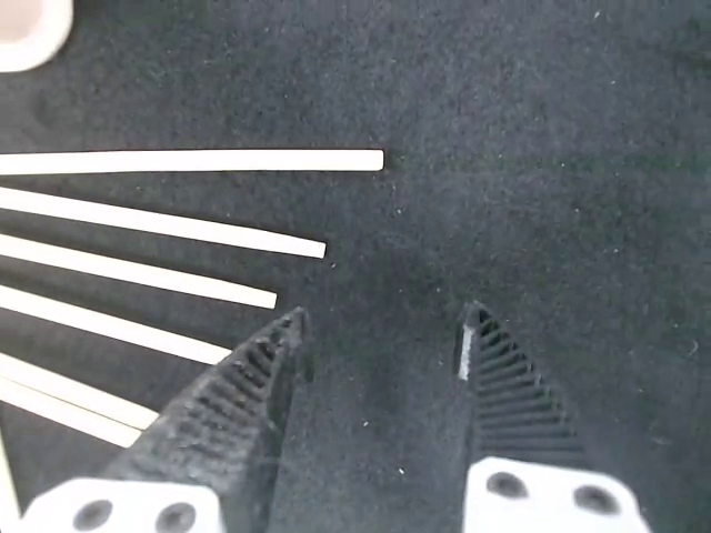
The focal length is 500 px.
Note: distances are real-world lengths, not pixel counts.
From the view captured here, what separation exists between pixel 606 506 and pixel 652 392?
100 millimetres

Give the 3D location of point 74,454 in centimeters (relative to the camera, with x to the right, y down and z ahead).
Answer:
(-8.5, 6.1, 15.7)

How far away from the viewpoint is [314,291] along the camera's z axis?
0.15 metres

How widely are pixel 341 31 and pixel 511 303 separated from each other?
0.10 metres

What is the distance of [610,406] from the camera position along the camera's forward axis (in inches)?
6.16

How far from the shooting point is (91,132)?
0.501ft

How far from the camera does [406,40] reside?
151 millimetres

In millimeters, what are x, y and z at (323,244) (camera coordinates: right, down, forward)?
(-8, -4, 154)

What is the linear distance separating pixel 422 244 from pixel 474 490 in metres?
0.09

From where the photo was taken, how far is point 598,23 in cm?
15.0

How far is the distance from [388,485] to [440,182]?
96 millimetres

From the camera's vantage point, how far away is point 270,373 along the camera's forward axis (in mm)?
105

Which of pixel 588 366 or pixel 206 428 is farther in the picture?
pixel 588 366

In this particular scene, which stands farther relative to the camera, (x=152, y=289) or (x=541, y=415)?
(x=152, y=289)

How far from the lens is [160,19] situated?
0.498 feet

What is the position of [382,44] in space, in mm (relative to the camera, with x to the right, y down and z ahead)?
(10, -64, 151)

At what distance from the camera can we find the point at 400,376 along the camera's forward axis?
6.17 inches

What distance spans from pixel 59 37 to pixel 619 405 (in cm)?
20.3

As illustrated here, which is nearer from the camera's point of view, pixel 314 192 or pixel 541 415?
pixel 541 415

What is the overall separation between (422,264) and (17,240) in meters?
0.12

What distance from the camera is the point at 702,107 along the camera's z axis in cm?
15.0
